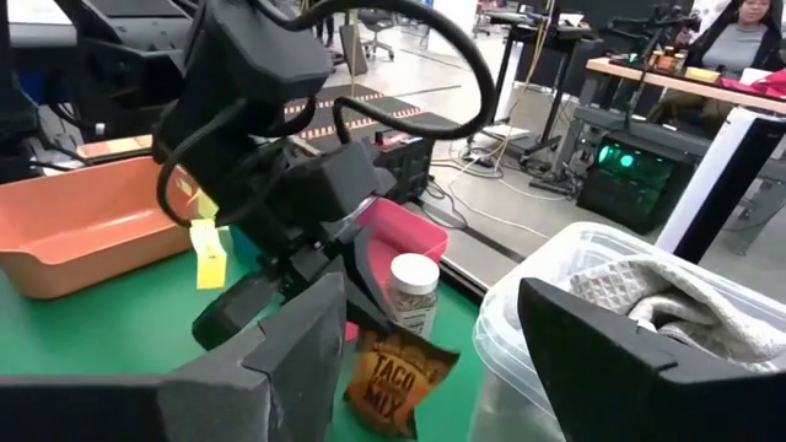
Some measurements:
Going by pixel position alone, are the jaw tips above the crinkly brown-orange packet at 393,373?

Yes.

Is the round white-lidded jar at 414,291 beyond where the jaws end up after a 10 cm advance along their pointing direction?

Yes.

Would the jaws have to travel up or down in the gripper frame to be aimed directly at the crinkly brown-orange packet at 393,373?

down

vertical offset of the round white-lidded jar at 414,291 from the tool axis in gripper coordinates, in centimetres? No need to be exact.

down: 13

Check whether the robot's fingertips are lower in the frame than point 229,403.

No.

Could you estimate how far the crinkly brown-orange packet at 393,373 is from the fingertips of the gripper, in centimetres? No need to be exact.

22

